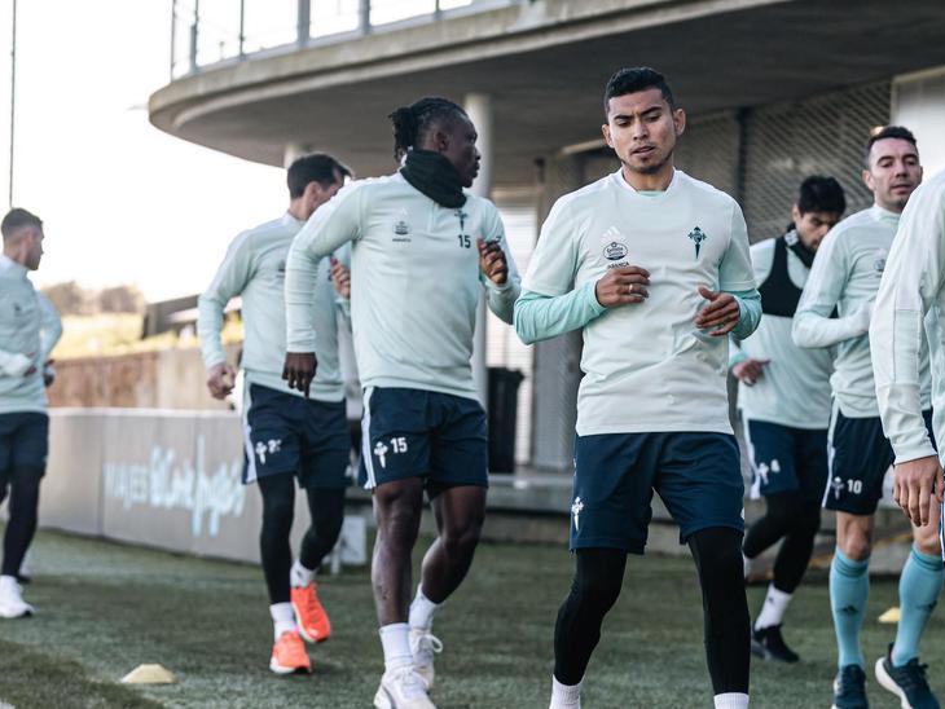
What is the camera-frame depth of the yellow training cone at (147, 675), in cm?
711.3
